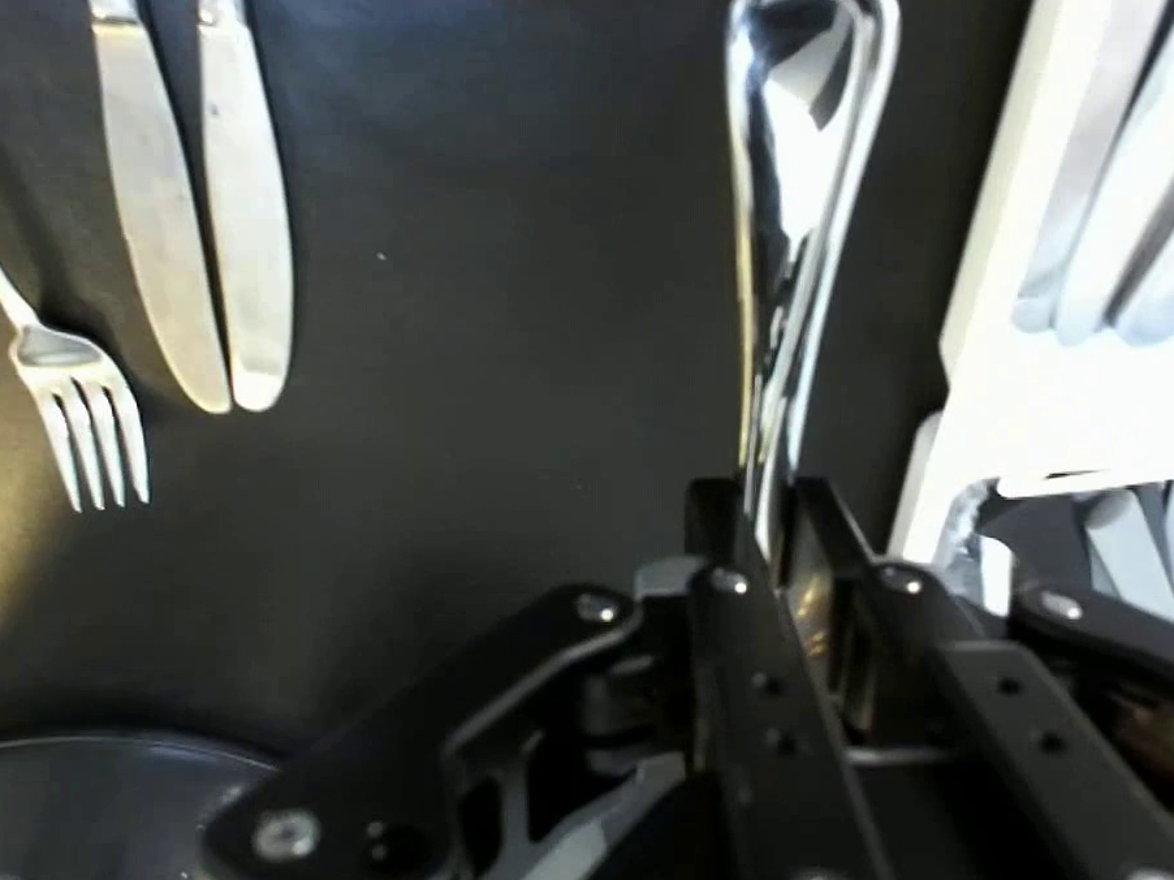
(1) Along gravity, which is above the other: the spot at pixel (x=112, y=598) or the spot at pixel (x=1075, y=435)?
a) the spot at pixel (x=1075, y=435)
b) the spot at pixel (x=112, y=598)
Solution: a
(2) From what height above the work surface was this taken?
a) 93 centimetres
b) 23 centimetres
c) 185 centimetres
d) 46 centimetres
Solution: b
